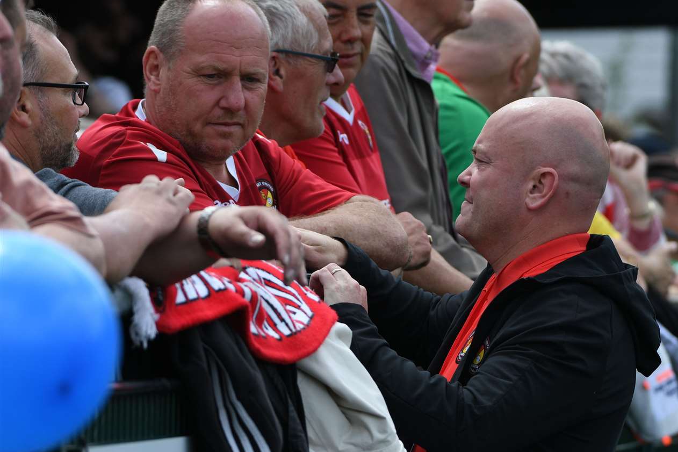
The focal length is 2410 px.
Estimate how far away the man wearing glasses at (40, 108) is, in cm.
535.2
